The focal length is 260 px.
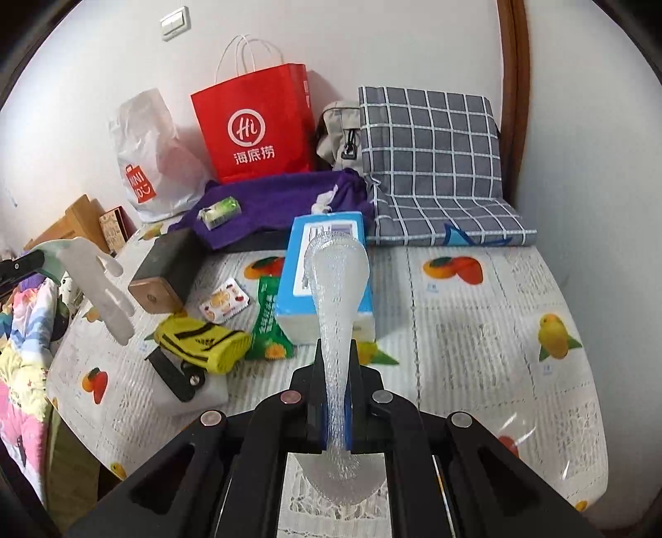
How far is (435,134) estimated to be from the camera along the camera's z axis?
0.373 meters

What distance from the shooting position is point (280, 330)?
0.872ft

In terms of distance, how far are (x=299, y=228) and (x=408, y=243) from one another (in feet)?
0.485

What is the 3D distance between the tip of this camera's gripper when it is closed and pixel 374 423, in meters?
0.063

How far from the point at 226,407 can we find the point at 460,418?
0.229 metres

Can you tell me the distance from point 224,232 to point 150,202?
0.989 feet

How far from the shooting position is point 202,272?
0.364 metres

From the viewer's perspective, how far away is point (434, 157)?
39.0 centimetres

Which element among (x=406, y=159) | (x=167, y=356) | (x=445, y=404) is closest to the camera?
(x=445, y=404)

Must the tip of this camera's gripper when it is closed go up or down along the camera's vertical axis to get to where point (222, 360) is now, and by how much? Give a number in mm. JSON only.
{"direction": "down", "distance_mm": 34}

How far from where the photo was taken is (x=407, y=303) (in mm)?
281

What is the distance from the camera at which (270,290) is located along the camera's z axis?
31.7cm

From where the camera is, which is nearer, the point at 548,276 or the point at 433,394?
the point at 433,394

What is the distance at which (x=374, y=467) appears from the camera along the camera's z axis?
8.4cm

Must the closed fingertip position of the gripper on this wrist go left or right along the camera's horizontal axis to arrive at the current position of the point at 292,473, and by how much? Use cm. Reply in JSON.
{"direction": "left", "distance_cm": 3.9}

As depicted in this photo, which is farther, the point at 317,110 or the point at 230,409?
the point at 317,110

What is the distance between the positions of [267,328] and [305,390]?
0.202 m

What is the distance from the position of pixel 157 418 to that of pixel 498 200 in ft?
2.005

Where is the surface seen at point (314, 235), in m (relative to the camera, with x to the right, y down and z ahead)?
(-0.026, -0.052, 0.289)

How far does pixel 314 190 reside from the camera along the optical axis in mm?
486

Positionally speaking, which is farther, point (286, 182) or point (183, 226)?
point (286, 182)

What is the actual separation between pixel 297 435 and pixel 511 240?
15.41 inches

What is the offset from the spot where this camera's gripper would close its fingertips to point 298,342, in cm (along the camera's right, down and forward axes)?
(-4.0, 2.6, 12.5)

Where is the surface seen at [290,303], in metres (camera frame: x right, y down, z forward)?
(-0.041, 0.020, 0.227)

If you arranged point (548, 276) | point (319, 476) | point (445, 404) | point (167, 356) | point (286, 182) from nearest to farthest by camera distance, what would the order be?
point (319, 476) → point (445, 404) → point (167, 356) → point (548, 276) → point (286, 182)

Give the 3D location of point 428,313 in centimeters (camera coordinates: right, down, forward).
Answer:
(10.1, 3.6, 26.8)

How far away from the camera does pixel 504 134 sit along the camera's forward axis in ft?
1.497
